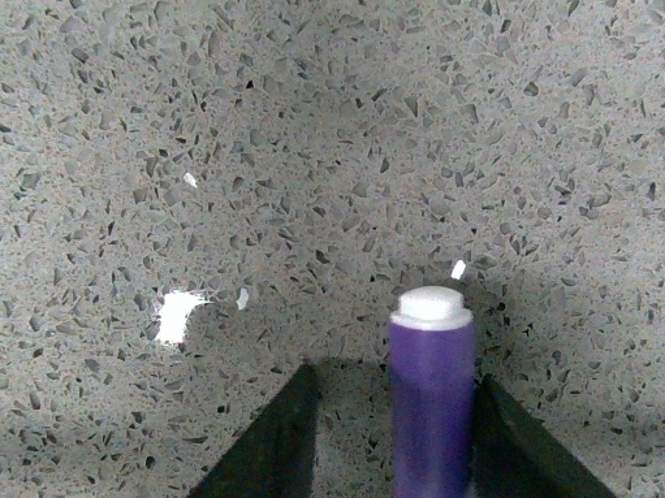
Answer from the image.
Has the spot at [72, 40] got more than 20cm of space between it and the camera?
No.

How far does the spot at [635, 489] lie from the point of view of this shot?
Approximately 10.5cm.

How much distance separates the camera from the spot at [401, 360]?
Approximately 9.0cm.

